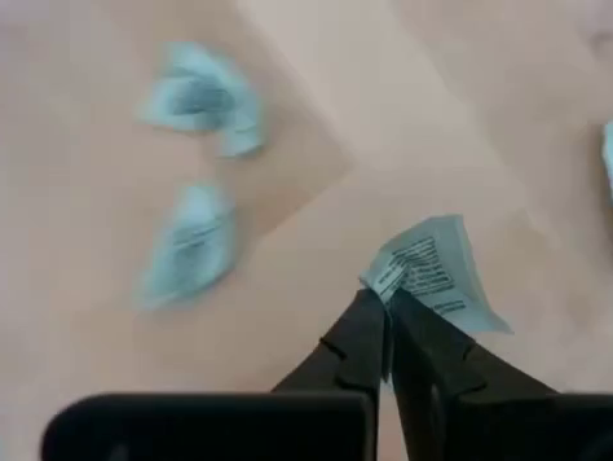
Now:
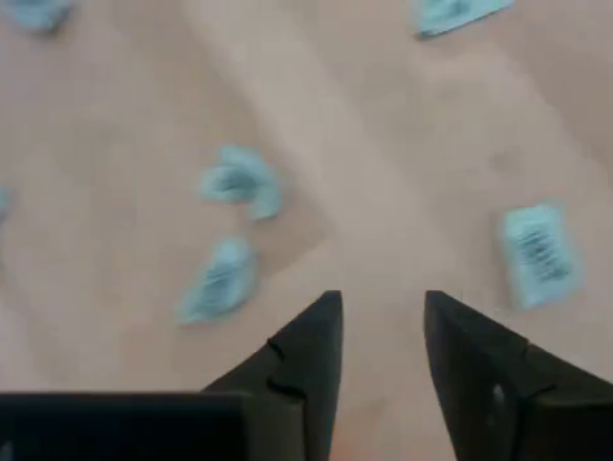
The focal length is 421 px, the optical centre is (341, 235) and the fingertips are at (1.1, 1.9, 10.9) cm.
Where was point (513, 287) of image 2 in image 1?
out of view
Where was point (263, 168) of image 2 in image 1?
[237, 81]
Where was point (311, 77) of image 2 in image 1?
out of view
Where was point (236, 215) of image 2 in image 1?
[202, 150]
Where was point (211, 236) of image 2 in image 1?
[172, 182]
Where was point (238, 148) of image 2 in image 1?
[200, 47]
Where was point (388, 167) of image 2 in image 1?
[428, 64]
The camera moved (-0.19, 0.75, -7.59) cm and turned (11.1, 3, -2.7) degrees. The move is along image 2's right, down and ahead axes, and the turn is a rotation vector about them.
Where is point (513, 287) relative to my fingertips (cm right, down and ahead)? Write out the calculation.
In image 1: out of view, so can't triangulate
Depth ~ 23.2 cm
Right of the camera = (x - centre x) * depth / focal length = (513 - 341) * 23.2 / 421 = 9.5 cm
Down from the camera = (y - centre y) * depth / focal length = (287 - 235) * 23.2 / 421 = 2.9 cm
From the fingertips = (right, down, depth) - fingertips = (9.5, 2.9, 23.2) - (1.1, 1.9, 10.9) = (8.4, 1.0, 12.3) cm
Would the fingertips close on that exact spot? no
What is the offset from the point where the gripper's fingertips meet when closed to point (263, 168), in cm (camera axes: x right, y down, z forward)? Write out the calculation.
In image 1: (237, 81)
Lens distortion: small
Without the rotation = (237, 81) rotated by (-11.1, -3, 2.7) degrees = (224, 162)
Parallax in x = 224 - 263 = -39 px
Pixels from centre = 224 - 341 = -117 px
Depth = (focal length * move right - pixels from centre * move ahead) / parallax = (421 * (-0.19) - (-117) * (-7.59)) / (-39) = (-79.99 - 888.03) / (-39) = -968.02 / (-39) = 24.8 cm
Right of the camera = (x - centre x) * depth / focal length = (263 - 341) * 24.8 / 421 = -4.6 cm
Down from the camera = (y - centre y) * depth / focal length = (168 - 235) * 24.8 / 421 = -3.9 cm
From the fingertips = (right, down, depth) - fingertips = (-4.6, -3.9, 24.8) - (1.1, 1.9, 10.9) = (-5.7, -5.8, 13.9) cm
Would the fingertips close on that exact spot? no
